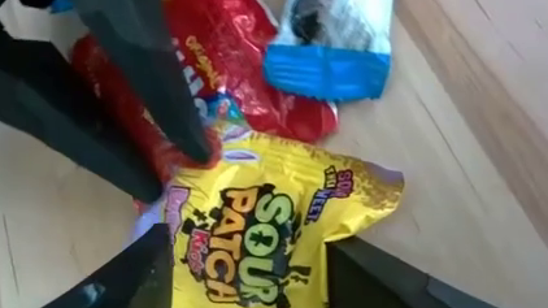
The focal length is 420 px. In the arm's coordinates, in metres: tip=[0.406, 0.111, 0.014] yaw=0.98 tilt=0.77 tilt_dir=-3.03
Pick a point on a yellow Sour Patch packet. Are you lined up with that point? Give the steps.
Yellow Sour Patch packet: at (248, 248)
Spot straight below the gripper: (259, 246)
Offset right in the picture ≈ -0.003 m
Offset up in the picture ≈ -0.001 m
Picture right, in the arm's axes = (cos(yaw), sin(yaw)) = (cos(0.98), sin(0.98)) = (0.557, 0.830)
Picture up, in the arm's axes = (-sin(yaw), cos(yaw)) = (-0.830, 0.557)
Move = offset right × picture right + offset up × picture up = -0.003 × (0.557, 0.830) + (-0.001) × (-0.830, 0.557) = (-0.001, -0.003) m
Target = tip + move = (0.406, 0.111) + (-0.001, -0.003) = (0.405, 0.108) m
Distance to move = √((-0.001)² + (-0.003)²) = 0.003 m
Lined up (within 0.02 m)? 0.003 < 0.02, so yes
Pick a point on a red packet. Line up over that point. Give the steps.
Red packet: at (222, 61)
Spot straight below the gripper: (259, 246)
Offset right in the picture ≈ -0.011 m
Offset up in the picture ≈ 0.056 m
Picture right, in the arm's axes = (cos(yaw), sin(yaw)) = (cos(0.98), sin(0.98)) = (0.557, 0.830)
Picture up, in the arm's axes = (-sin(yaw), cos(yaw)) = (-0.830, 0.557)
Move = offset right × picture right + offset up × picture up = -0.011 × (0.557, 0.830) + 0.056 × (-0.830, 0.557) = (-0.053, 0.022) m
Target = tip + move = (0.406, 0.111) + (-0.053, 0.022) = (0.353, 0.133) m
Distance to move = √((-0.053)² + 0.022²) = 0.057 m
Already lined up (within 0.02 m)? 0.057 ≥ 0.02, so no
